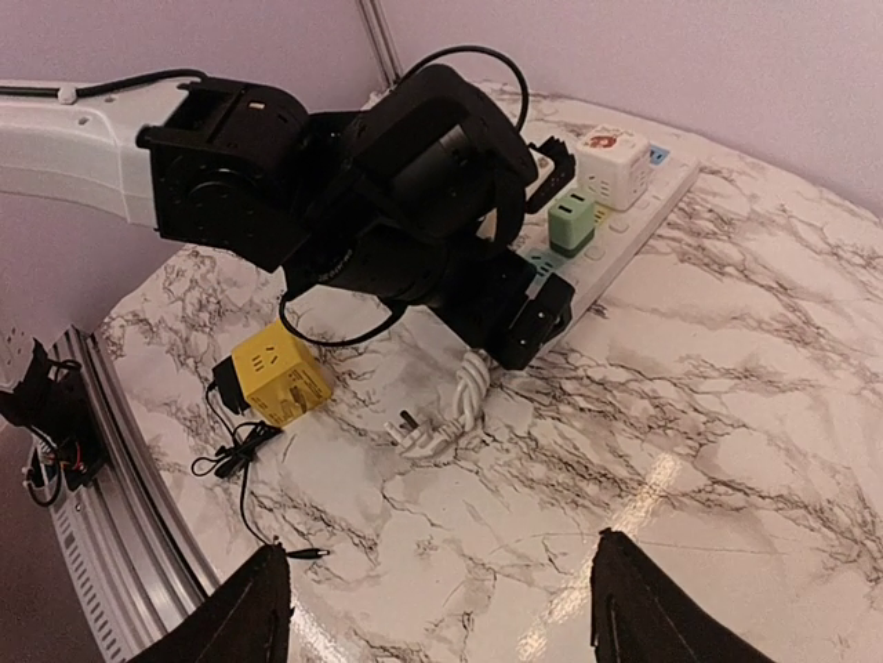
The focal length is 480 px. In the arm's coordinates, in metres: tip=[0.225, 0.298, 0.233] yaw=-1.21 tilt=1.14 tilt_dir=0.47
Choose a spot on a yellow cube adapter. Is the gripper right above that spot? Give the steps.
Yellow cube adapter: pixel (271, 376)
Where the gripper would land: (515, 620)
Gap right in the picture ≈ -0.169 m
Gap up in the picture ≈ 0.180 m
Picture right, in the arm's axes = (cos(yaw), sin(yaw)) = (cos(-1.21), sin(-1.21)) = (0.353, -0.936)
Picture up, in the arm's axes = (-sin(yaw), cos(yaw)) = (0.936, 0.353)
Move = gap right · picture right + gap up · picture up = -0.169 · (0.353, -0.936) + 0.180 · (0.936, 0.353) = (0.109, 0.222) m
Target = tip + move = (0.225, 0.298) + (0.109, 0.222) = (0.334, 0.520) m
Length of the move = √(0.109² + 0.222²) = 0.247 m
Lined up (within 0.02 m)? 0.247 ≥ 0.02, so no
